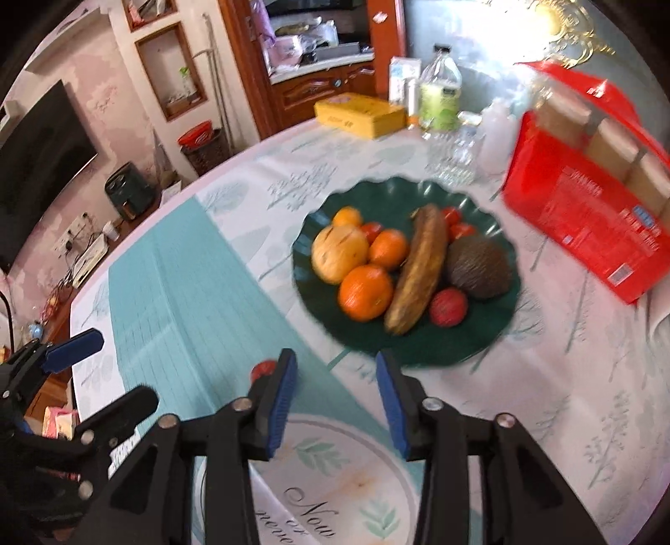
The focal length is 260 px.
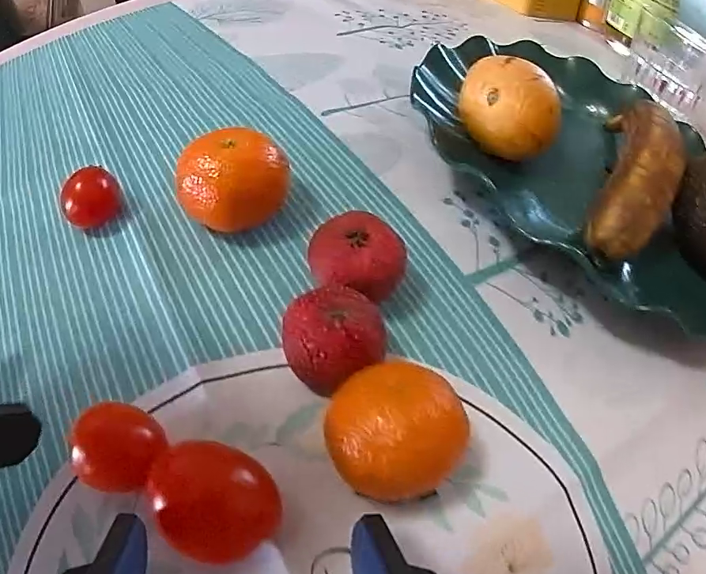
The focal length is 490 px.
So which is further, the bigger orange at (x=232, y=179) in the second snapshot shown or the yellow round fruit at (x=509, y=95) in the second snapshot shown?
the yellow round fruit
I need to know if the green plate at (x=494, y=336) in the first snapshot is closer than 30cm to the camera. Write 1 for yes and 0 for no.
1
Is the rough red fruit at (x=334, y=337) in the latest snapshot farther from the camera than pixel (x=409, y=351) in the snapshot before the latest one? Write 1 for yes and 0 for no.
0
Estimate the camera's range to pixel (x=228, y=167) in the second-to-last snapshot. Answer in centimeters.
43.8cm
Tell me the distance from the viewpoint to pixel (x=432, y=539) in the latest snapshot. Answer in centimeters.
13.0cm
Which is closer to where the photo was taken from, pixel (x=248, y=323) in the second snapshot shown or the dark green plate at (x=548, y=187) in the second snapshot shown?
pixel (x=248, y=323) in the second snapshot shown
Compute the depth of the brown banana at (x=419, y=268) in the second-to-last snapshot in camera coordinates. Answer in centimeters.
20.4cm
